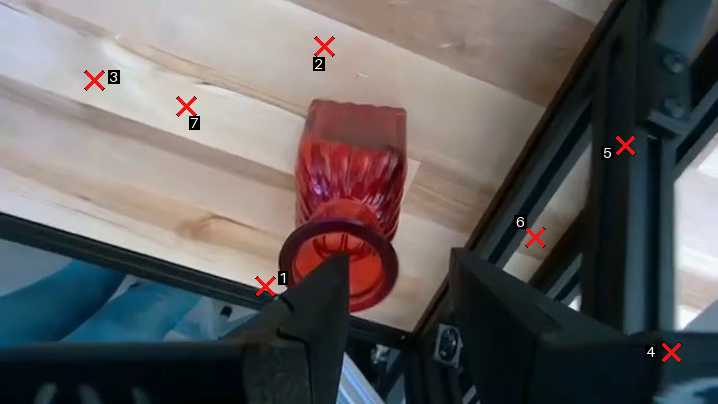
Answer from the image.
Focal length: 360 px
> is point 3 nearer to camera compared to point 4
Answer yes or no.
no
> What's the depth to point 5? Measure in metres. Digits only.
0.138
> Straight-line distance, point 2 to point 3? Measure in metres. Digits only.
0.127
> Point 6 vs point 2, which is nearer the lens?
point 2
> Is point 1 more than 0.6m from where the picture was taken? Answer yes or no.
no
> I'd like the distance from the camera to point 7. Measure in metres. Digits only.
0.202
